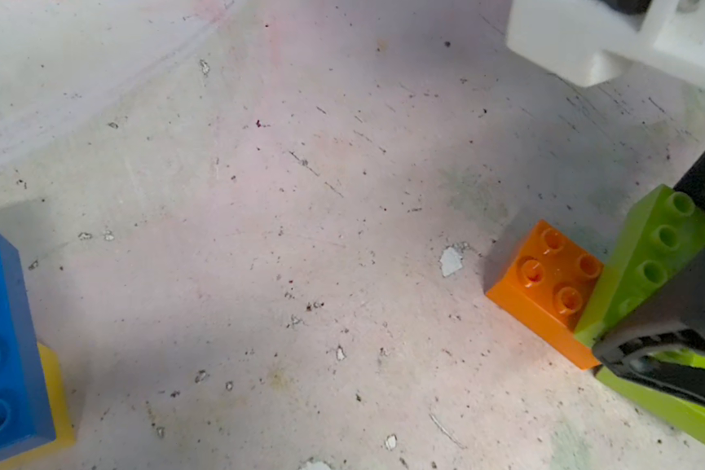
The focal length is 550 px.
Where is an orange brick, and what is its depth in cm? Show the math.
Location: (542, 289)
Opposite edges: (537, 334), (595, 258)
Span in pixels = √((595 - 537)² + (334 - 258)²) = 96 px
Real span ≈ 3.5 cm
Distance from the camera = focal length × real span / span in pixels = 550 × 3.5 / 96 = 20.1 cm
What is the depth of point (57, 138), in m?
0.229
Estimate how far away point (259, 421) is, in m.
0.200
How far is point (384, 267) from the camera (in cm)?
22.5
